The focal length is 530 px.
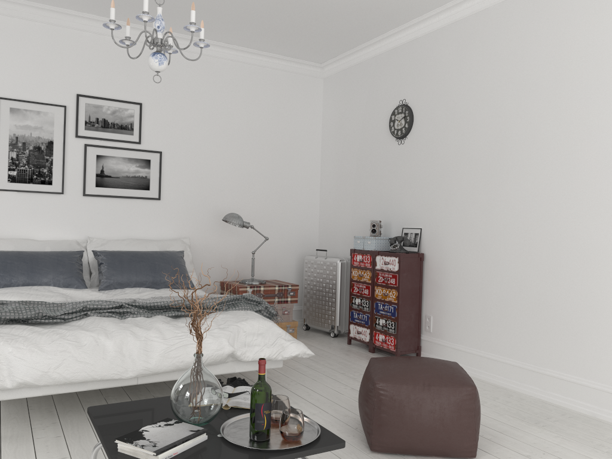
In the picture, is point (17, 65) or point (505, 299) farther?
point (17, 65)

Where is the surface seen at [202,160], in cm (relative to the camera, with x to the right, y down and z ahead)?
(-108, -72, 553)

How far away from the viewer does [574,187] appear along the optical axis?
3490 millimetres

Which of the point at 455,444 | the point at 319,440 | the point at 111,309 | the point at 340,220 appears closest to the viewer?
the point at 319,440

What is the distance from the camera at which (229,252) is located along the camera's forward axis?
18.7 ft

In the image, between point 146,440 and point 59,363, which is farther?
point 59,363

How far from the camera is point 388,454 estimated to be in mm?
2657

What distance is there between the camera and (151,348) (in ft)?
9.83

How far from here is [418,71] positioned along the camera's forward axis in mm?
4828

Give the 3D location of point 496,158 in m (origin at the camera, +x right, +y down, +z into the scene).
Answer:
(1.45, -0.54, 4.04)

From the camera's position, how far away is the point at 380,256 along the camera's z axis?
478cm

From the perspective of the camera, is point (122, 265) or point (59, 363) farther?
point (122, 265)

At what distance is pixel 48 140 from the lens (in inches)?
189

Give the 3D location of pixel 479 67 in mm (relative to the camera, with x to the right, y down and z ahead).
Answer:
(1378, -1283, 4207)

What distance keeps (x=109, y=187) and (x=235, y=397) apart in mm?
3307

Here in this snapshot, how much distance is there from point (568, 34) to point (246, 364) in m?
3.04

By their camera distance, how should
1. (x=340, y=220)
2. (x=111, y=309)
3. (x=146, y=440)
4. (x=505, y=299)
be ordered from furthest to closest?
(x=340, y=220)
(x=505, y=299)
(x=111, y=309)
(x=146, y=440)

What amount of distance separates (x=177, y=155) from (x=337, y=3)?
216cm

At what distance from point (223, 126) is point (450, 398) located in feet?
12.9

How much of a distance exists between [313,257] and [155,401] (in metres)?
3.47

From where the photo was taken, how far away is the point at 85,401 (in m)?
3.29

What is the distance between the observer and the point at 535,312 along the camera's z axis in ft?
12.2

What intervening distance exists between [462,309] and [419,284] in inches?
19.0
